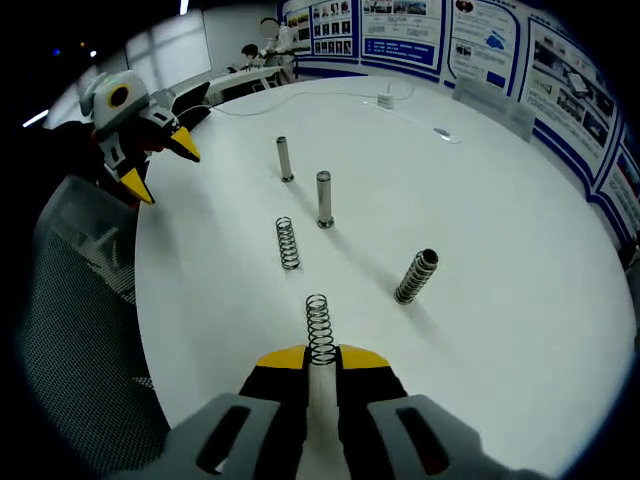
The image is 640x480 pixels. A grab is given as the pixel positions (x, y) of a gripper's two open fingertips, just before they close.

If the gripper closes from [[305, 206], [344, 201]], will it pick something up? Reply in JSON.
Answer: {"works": true}

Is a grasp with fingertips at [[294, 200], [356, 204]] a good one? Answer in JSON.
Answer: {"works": true}

